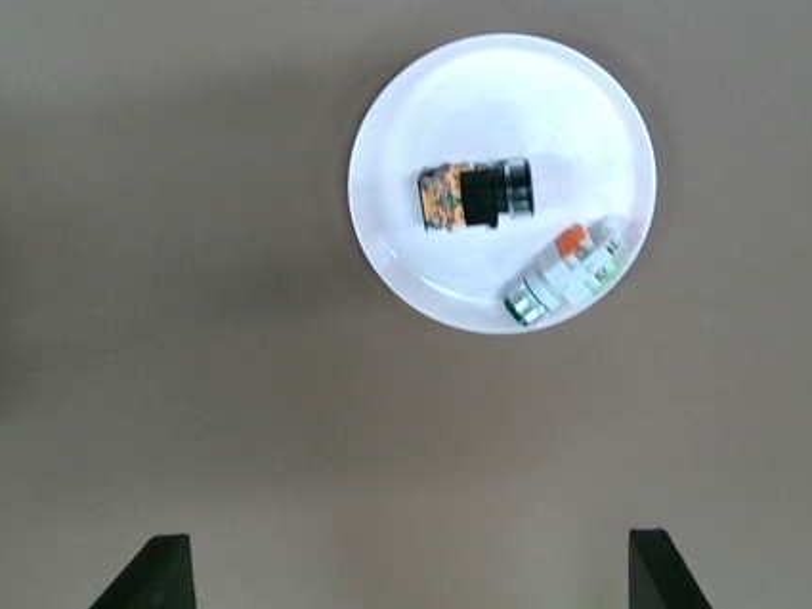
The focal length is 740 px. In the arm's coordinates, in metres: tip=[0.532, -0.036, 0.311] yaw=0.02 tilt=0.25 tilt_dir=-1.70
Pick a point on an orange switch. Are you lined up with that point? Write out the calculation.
Orange switch: pixel (474, 193)
Spot straight below the gripper: (453, 200)
Offset right in the image ≈ 0.012 m
Offset up in the image ≈ 0.004 m
Image right, in the arm's axes = (cos(yaw), sin(yaw)) = (cos(0.02), sin(0.02)) = (1.000, 0.020)
Image up, in the arm's axes = (-sin(yaw), cos(yaw)) = (-0.020, 1.000)
Move = offset right · image right + offset up · image up = 0.012 · (1.000, 0.020) + 0.004 · (-0.020, 1.000) = (0.012, 0.004) m
Goal = tip + move = (0.532, -0.036) + (0.012, 0.004) = (0.544, -0.032) m
Distance to move = √(0.012² + 0.004²) = 0.013 m
Lined up (within 0.02 m)? 0.013 < 0.02, so yes
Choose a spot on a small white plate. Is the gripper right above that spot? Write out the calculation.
Small white plate: pixel (417, 266)
Spot straight below the gripper: (453, 200)
Offset right in the image ≈ -0.025 m
Offset up in the image ≈ -0.051 m
Image right, in the arm's axes = (cos(yaw), sin(yaw)) = (cos(0.02), sin(0.02)) = (1.000, 0.020)
Image up, in the arm's axes = (-sin(yaw), cos(yaw)) = (-0.020, 1.000)
Move = offset right · image right + offset up · image up = -0.025 · (1.000, 0.020) + (-0.051) · (-0.020, 1.000) = (-0.024, -0.051) m
Goal = tip + move = (0.532, -0.036) + (-0.024, -0.051) = (0.508, -0.087) m
Distance to move = √((-0.024)² + (-0.051)²) = 0.056 m
Lined up (within 0.02 m)? 0.056 ≥ 0.02, so no
